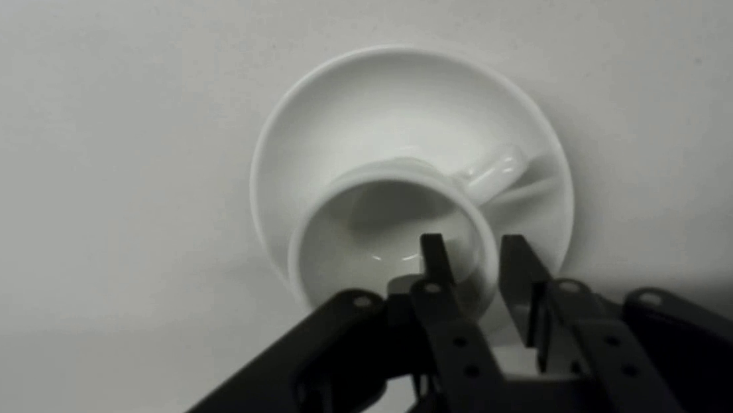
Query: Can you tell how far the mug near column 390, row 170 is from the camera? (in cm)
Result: 17.8 cm
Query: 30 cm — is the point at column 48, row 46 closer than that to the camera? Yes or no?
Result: Yes
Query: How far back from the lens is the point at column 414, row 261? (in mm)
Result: 203 mm
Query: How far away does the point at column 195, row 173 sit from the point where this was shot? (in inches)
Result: 8.5 in
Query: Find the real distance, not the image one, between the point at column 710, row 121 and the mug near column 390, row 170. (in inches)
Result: 4.3 in
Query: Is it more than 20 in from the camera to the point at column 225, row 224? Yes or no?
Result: No
